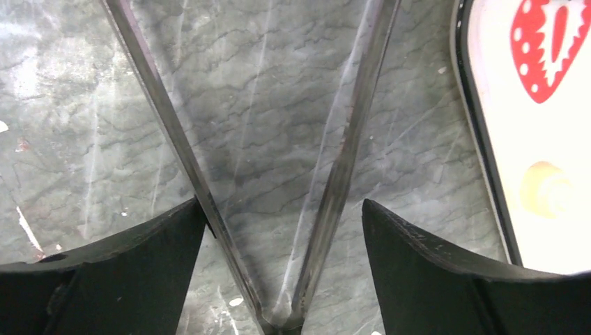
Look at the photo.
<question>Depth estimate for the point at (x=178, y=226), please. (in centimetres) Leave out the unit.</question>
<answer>11.7</answer>
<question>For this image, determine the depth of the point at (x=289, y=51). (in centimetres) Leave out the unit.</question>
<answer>13.4</answer>
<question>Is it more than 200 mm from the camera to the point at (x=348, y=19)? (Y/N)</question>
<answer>N</answer>
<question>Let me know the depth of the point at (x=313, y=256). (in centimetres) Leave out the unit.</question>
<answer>17.8</answer>
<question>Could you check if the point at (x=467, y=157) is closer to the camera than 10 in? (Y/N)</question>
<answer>Y</answer>
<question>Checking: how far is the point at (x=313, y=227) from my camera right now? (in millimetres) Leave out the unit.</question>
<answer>171</answer>
